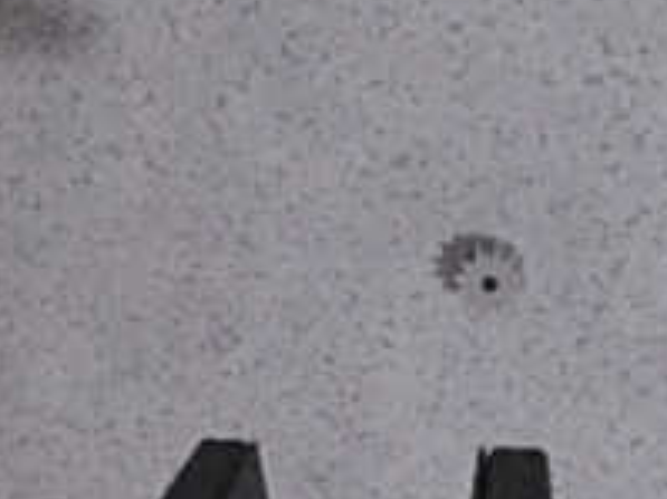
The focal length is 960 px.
In camera coordinates, the gear located at column 484, row 286 has a depth of 32.1 cm.
Relative to the camera, the spot at pixel column 323, row 95 sits at a depth of 31.6 cm.
A string stretched from the spot at pixel column 142, row 159 to the gear located at column 484, row 286 would measure 12.8 cm.
